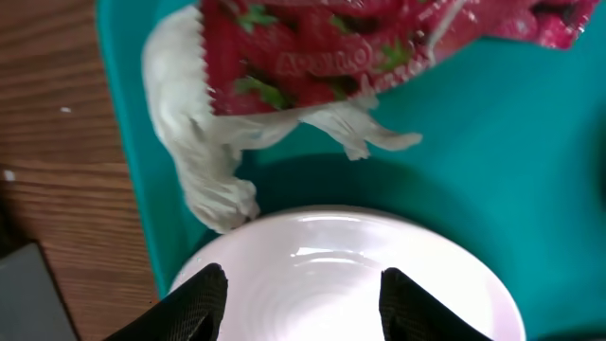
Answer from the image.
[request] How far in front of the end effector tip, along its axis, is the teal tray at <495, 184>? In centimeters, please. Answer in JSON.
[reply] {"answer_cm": 5.2}
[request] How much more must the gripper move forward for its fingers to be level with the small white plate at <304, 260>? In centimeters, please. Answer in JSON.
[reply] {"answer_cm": 5.0}
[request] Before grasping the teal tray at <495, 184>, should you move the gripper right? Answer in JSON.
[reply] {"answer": true}
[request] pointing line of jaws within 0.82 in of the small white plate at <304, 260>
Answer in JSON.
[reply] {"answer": false}
